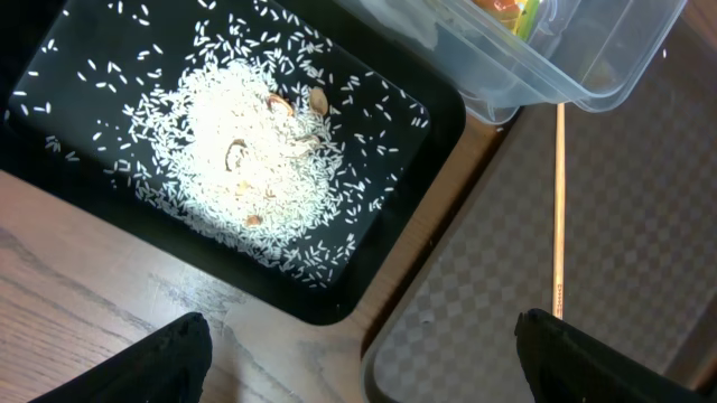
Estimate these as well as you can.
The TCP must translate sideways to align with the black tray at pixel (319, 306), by 30 mm to the left.
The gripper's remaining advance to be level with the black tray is 135 mm.
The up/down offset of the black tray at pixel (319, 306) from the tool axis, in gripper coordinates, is 114 mm down.
